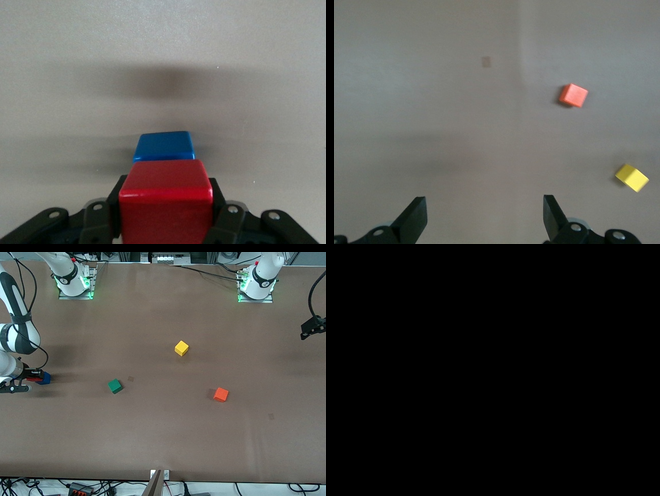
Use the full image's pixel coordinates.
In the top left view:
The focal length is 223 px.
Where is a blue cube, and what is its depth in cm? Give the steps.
Location: (164, 146)
Endpoints: (136, 148), (192, 144)
Apparent size = √((192 - 136)² + (148 - 144)²) = 56 px
Real size ≈ 4.8 cm
Distance = focal length · real size / apparent size = 223 · 4.8 / 56 = 19.1 cm
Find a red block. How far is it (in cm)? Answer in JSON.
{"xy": [165, 203], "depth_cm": 12.2}
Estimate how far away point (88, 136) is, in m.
0.22
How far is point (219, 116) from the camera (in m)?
0.22
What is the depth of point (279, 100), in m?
0.22
